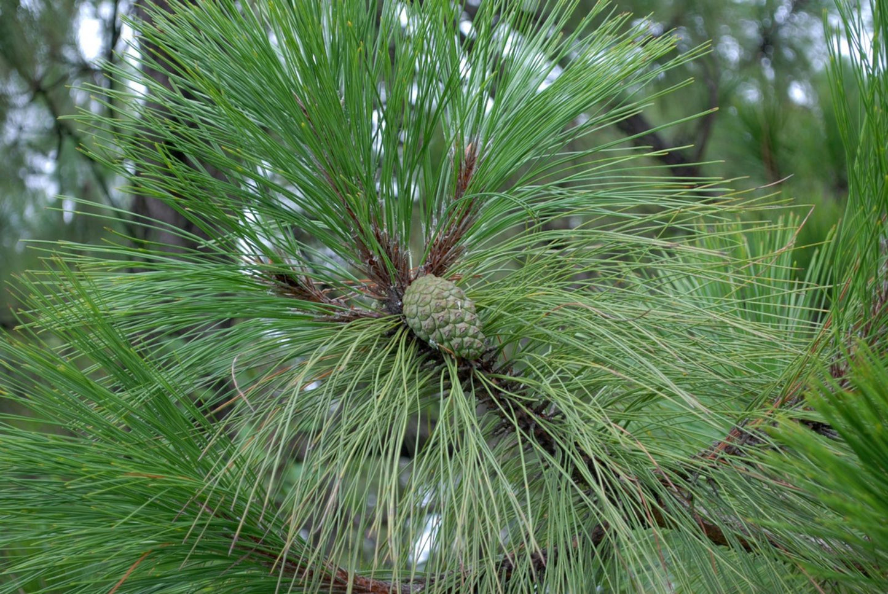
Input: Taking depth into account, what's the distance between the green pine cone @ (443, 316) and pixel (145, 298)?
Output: 21.0 cm
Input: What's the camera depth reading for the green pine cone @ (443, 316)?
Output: 68.5 cm
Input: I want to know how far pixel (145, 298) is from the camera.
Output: 73.1 cm
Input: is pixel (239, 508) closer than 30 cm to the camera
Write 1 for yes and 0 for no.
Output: 0
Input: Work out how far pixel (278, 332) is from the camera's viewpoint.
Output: 74.9 cm
